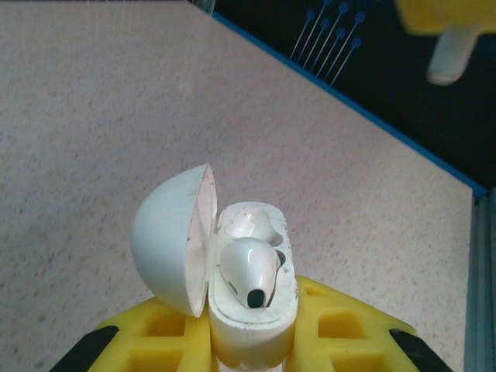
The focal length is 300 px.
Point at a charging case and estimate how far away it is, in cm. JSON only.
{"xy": [180, 239], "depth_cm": 6.0}
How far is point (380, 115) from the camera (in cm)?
61.3
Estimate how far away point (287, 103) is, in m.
0.50
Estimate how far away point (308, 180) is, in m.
0.38
